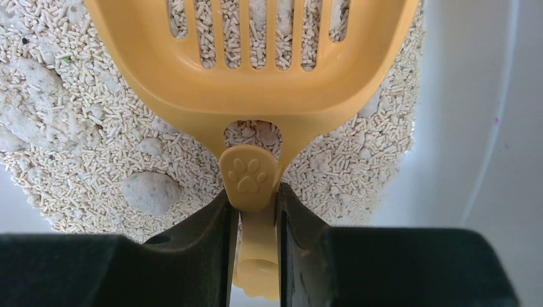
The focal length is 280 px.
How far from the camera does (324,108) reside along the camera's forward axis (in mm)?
105

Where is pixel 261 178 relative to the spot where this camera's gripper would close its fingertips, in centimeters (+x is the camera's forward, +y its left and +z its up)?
(-4.1, -0.4, 0.9)

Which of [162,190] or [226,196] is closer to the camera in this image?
[226,196]

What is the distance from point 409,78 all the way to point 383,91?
0.013 meters

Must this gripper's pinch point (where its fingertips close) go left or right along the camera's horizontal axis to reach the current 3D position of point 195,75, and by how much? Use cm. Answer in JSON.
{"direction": "left", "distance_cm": 2.6}

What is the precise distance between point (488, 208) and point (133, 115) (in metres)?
0.166

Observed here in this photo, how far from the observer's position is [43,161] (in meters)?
0.157

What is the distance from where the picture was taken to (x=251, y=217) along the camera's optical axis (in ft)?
0.416

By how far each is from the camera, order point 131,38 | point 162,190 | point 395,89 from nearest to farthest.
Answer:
1. point 131,38
2. point 395,89
3. point 162,190

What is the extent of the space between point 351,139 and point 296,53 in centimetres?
5.2

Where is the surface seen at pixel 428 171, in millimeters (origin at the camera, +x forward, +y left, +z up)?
(147, -83, -8)

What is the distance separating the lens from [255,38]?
0.120 m

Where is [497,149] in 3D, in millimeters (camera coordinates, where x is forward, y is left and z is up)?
(104, -86, 2)

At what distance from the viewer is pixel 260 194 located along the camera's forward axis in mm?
113

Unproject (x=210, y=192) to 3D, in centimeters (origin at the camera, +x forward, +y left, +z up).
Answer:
(16.2, 3.6, -2.1)

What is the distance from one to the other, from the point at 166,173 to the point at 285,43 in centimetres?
9.5

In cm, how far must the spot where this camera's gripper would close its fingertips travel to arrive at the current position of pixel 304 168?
2.8

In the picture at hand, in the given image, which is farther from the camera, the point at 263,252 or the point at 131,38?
the point at 263,252

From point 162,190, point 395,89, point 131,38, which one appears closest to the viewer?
point 131,38

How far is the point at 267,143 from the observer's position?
0.456 ft

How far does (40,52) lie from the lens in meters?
0.128

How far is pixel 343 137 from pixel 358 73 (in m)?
0.041

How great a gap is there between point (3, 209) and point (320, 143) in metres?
0.191

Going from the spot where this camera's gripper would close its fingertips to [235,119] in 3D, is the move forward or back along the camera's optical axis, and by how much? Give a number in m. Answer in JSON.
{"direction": "back", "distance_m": 0.042}

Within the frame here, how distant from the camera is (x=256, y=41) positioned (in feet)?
0.394

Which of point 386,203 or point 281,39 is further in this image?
point 386,203

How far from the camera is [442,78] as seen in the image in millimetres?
124
